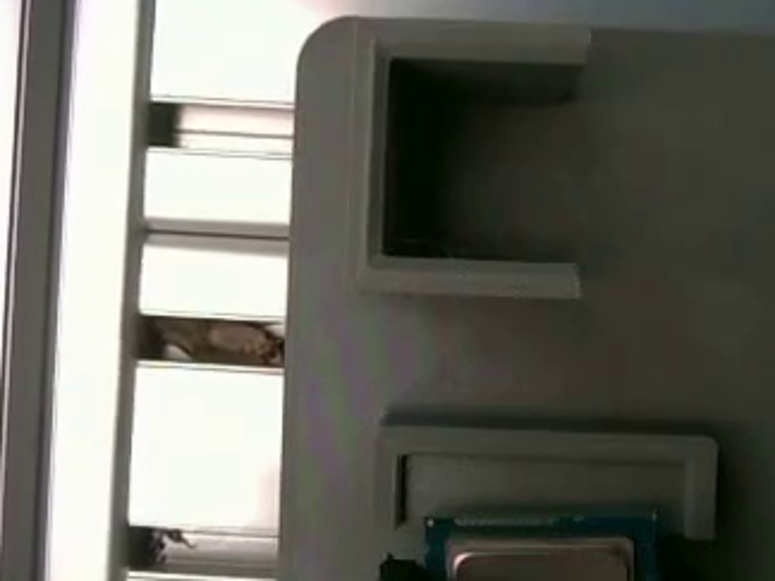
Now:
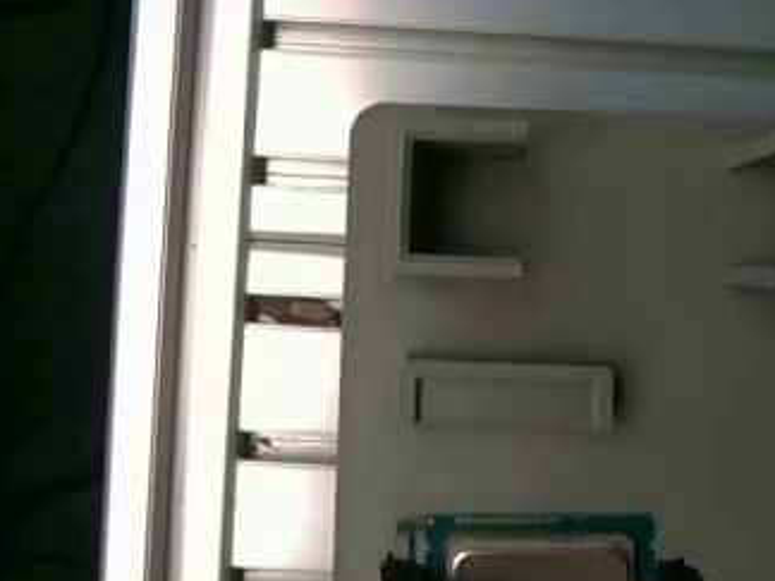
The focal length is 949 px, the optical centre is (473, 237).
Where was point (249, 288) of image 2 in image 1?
[145, 306]
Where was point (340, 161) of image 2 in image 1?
[285, 110]
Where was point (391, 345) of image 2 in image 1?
[360, 394]
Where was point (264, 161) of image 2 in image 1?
[168, 110]
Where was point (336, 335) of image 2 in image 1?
[276, 378]
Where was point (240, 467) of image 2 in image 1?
[130, 579]
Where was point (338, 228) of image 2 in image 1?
[280, 214]
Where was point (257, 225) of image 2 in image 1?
[155, 210]
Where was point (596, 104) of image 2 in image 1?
[683, 22]
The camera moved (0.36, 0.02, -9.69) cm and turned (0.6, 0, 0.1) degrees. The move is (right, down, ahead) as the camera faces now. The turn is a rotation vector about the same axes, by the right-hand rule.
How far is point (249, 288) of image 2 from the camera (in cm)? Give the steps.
Match in image 1: (145, 306)
Lens distortion: small
With the camera's turn undone = (145, 306) rotated by (-0.6, 0, -0.1) degrees = (145, 317)
Shift in x = 145 − 249 = -104 px
Pixels from centre = 145 − 473 = -328 px
Depth = (focal length × move right − pixels from centre × move ahead) / shift = (949 × 0.36 − (-328) × (-9.69)) / (-104) = (341.64 − 3178.32) / (-104) = -2836.68 / (-104) = 27.3 cm
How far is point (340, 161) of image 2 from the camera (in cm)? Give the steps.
Match in image 1: (285, 110)
Lens distortion: small
With the camera's turn undone = (285, 110) rotated by (-0.6, 0, -0.1) degrees = (285, 120)
Shift in x = 285 − 340 = -55 px
Pixels from centre = 285 − 473 = -188 px
Depth = (focal length × move right − pixels from centre × move ahead) / shift = (949 × 0.36 − (-188) × (-9.69)) / (-55) = (341.64 − 1821.72) / (-55) = -1480.08 / (-55) = 26.9 cm
